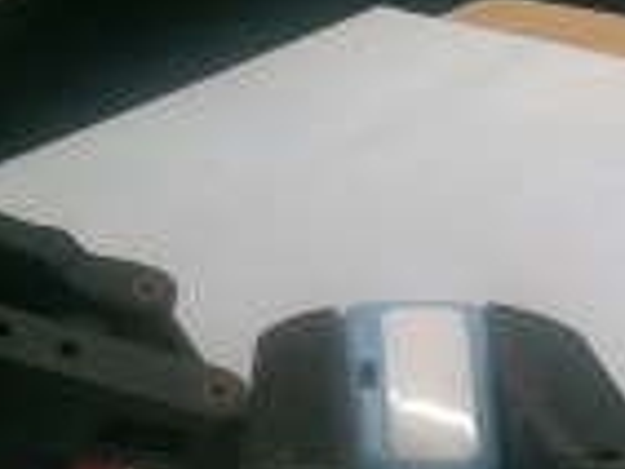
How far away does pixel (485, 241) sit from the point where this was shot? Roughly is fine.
About 36 cm from the camera.
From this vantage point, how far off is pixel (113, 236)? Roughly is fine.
About 42 cm.
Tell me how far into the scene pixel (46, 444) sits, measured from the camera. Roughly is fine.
Somewhere near 15 cm.
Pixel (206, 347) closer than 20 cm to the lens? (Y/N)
N
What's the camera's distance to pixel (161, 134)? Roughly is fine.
About 51 cm.
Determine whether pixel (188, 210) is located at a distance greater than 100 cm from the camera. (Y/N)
N
